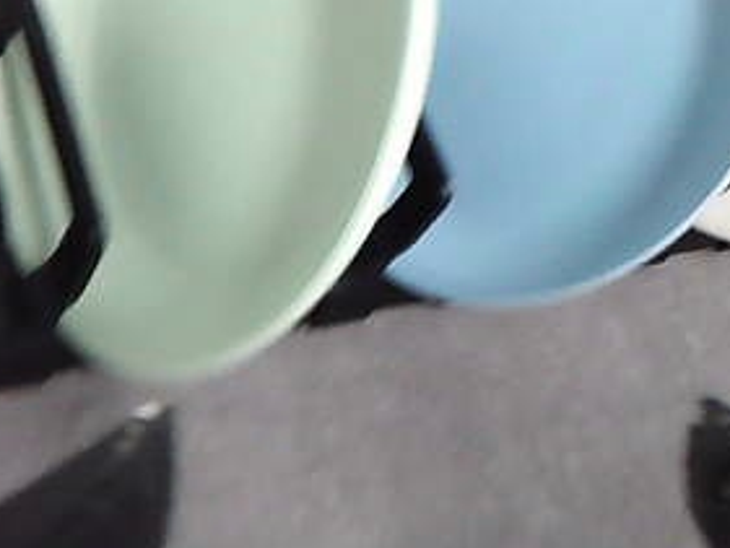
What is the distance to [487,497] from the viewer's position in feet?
1.393

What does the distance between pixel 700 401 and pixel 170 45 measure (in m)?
0.260

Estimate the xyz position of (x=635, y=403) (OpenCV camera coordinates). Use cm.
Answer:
(10.8, 5.2, 47.1)

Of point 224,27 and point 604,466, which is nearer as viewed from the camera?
point 224,27

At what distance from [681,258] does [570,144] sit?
0.456ft

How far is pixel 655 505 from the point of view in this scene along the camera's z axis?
449 mm

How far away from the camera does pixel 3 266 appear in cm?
37.5

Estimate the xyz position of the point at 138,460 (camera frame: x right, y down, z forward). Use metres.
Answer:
(-0.022, 0.018, 0.118)

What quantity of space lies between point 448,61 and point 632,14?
0.076 metres

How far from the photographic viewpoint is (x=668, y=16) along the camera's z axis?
15.51 inches

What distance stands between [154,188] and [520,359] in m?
0.166

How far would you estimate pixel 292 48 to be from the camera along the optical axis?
338 millimetres

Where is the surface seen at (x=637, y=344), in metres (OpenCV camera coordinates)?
(0.114, 0.029, 0.488)

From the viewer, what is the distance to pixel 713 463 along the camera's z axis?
124 millimetres

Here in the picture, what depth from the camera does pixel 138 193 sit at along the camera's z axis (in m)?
0.382

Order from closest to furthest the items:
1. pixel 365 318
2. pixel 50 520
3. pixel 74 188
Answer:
pixel 50 520 → pixel 74 188 → pixel 365 318

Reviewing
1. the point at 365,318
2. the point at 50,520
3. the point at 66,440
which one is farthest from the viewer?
the point at 365,318

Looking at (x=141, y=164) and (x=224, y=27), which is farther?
(x=141, y=164)

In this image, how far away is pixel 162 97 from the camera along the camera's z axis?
0.379 meters

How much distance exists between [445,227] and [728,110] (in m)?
0.113

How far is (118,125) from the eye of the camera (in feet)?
1.289

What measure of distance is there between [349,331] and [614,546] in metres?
0.125

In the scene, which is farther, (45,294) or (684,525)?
(684,525)
